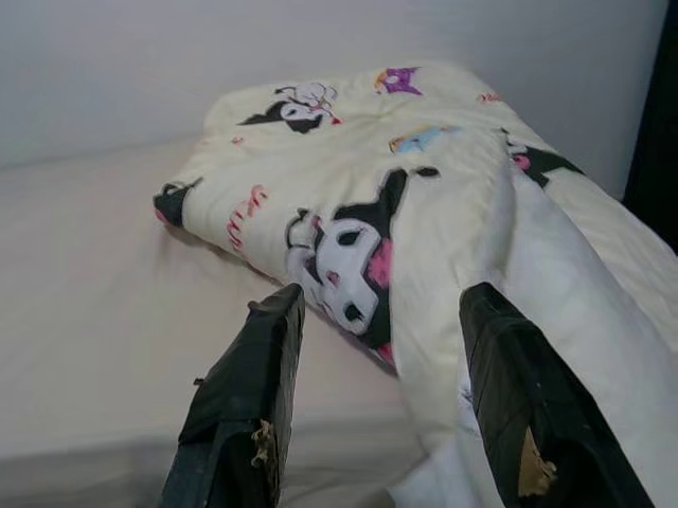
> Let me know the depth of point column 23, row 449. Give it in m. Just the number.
0.406
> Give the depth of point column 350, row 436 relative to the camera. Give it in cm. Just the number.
37.2
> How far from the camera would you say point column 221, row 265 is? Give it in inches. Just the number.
22.5
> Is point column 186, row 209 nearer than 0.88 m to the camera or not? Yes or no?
Yes
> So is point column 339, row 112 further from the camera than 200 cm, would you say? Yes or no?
No
